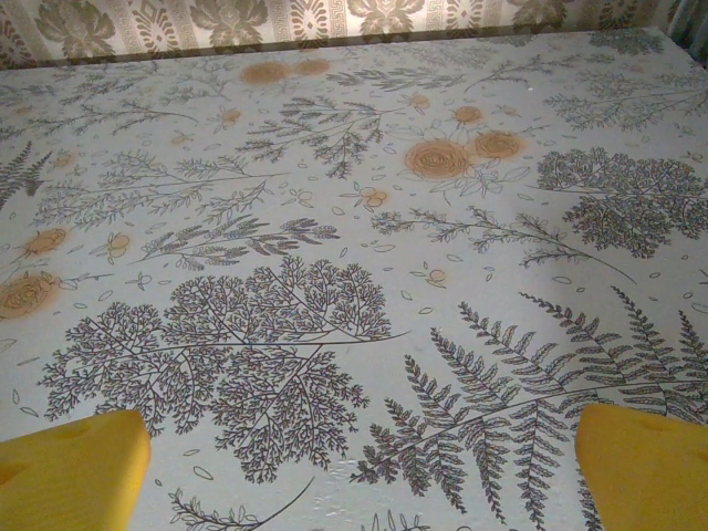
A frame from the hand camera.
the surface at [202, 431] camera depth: 169 mm
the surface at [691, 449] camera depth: 70 mm
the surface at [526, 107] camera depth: 305 mm
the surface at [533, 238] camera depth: 225 mm
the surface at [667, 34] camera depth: 399 mm
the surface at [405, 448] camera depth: 161 mm
